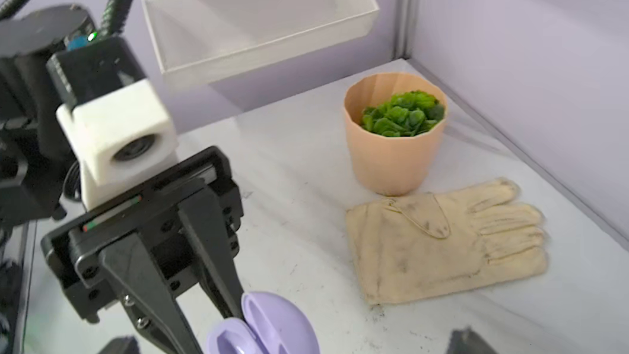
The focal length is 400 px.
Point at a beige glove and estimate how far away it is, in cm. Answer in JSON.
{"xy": [432, 245], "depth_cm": 50.9}
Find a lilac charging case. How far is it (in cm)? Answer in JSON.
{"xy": [262, 351], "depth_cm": 16.0}
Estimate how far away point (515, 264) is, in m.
0.476
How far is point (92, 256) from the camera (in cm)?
18.9
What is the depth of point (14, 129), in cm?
24.8
